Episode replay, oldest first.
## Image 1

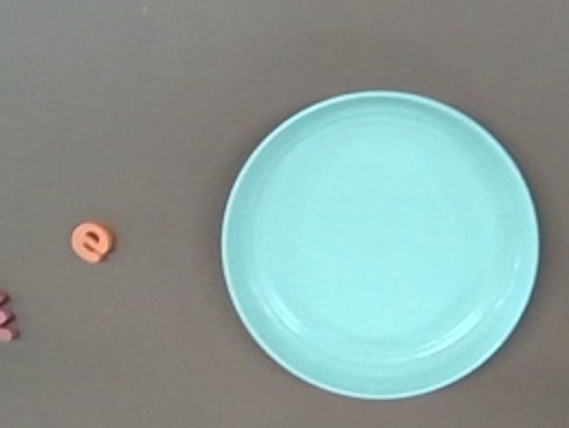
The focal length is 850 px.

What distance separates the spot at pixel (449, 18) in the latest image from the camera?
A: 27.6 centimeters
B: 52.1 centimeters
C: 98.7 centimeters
B: 52.1 centimeters
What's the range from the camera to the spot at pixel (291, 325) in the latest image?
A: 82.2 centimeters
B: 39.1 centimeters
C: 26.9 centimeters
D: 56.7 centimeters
D: 56.7 centimeters
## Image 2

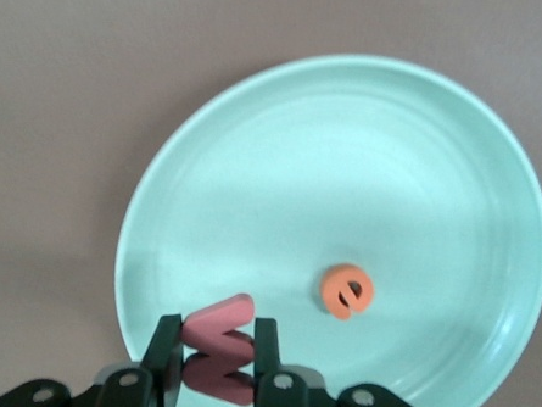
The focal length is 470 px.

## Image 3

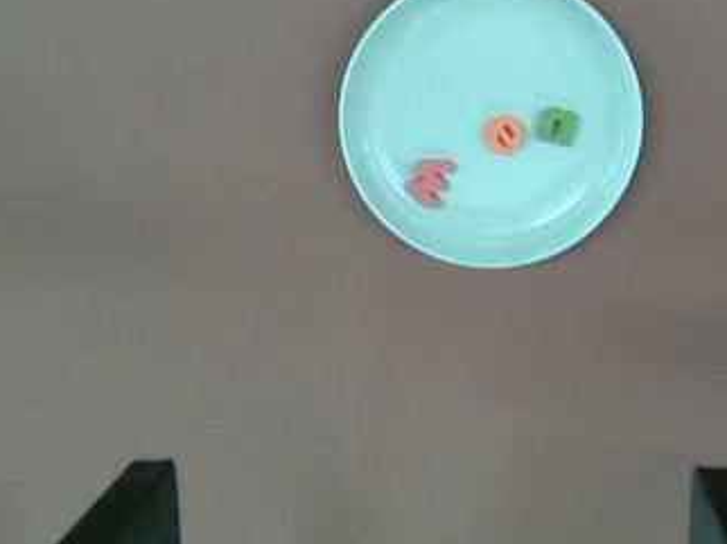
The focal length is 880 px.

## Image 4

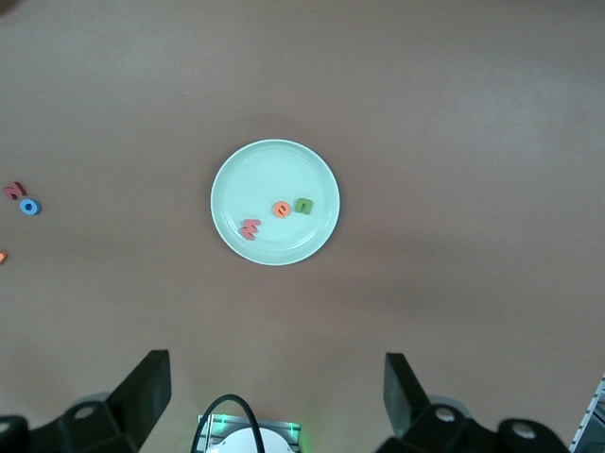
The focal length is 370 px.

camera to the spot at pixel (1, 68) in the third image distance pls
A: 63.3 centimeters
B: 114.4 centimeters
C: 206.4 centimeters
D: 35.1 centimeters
A: 63.3 centimeters
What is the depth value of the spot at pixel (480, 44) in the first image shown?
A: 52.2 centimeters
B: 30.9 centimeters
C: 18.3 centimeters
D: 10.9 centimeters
A: 52.2 centimeters
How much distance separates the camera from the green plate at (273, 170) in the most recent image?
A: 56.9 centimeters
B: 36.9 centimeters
A: 56.9 centimeters
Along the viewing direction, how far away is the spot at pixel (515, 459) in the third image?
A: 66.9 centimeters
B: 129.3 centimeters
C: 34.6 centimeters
A: 66.9 centimeters
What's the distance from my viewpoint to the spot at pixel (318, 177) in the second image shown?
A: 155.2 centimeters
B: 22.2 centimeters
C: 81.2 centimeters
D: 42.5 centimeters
B: 22.2 centimeters
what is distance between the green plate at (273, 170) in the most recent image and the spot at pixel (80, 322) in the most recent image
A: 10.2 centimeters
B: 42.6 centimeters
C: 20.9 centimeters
B: 42.6 centimeters
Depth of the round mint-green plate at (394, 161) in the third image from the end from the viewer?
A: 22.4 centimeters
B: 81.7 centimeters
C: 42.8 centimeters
A: 22.4 centimeters
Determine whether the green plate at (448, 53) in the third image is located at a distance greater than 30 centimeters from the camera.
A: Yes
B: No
A: Yes
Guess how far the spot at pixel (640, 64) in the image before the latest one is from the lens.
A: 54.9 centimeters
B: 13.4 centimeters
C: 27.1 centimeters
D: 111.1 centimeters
A: 54.9 centimeters
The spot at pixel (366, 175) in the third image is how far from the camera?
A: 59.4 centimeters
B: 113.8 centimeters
A: 59.4 centimeters
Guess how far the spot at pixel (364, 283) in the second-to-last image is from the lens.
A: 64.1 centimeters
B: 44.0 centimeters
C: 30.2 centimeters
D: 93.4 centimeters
A: 64.1 centimeters
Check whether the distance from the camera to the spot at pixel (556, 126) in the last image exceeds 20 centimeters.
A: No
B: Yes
B: Yes
